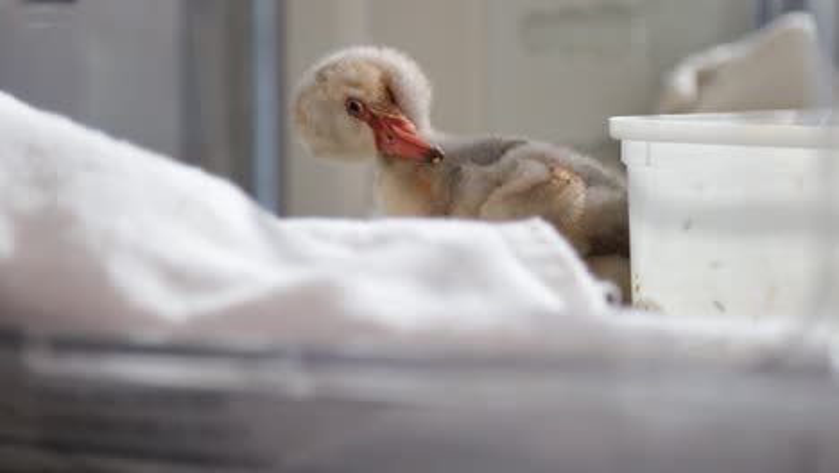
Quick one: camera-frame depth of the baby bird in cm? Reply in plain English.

97.2 cm, roughly.

